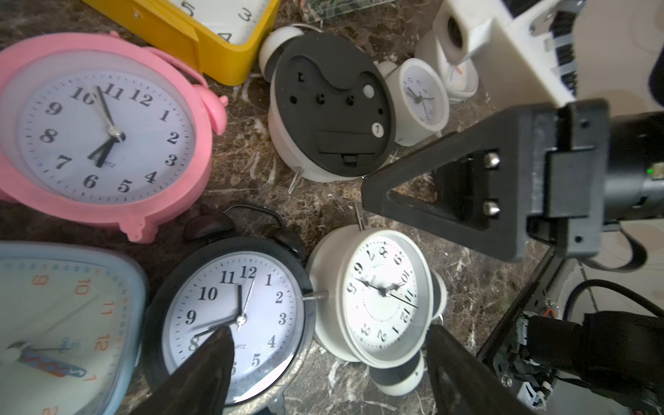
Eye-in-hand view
Looking at the image, is the black round clock seen at (233, 316) situated on the gripper's left or right?
left
Tell me the sideways distance I'd have to cover to line up with the white twin-bell alarm clock seen at (381, 298). Report lengths in cm. Leave out the unit. Count right as positive.
+4.3
How far must the jaws travel forward to reach the level of the black round clock seen at (233, 316) (cm)? Leave out the unit.
4.8
Robot, how far forward along the approach axis is the white twin-bell alarm clock seen at (381, 298) from your fingertips (cm)? Leave out the unit.
7.8
